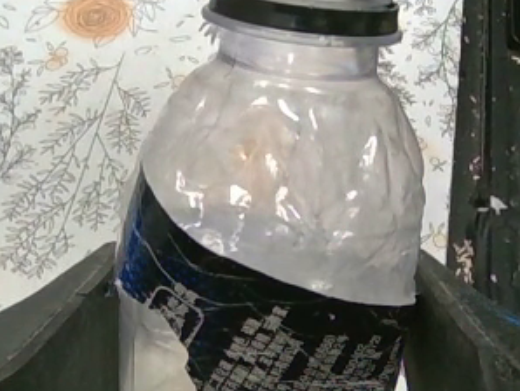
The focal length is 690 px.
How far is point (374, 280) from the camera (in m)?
0.10
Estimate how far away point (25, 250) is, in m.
0.34
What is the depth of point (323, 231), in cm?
10.0
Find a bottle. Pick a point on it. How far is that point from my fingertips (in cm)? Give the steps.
Where the fingertips would meet: pixel (266, 262), depth ≈ 14.9 cm
Bottle: pixel (273, 278), depth ≈ 9.8 cm
Forward = object depth − fingertip depth = 9.8 − 14.9 = -5.1 cm
Right of the fingertips ≈ 0.1 cm
Down from the fingertips ≈ -0.4 cm
Total distance = √(forward² + right² + down²) = √((-5.1)² + 0.1² + (-0.4)²) = 5.1 cm
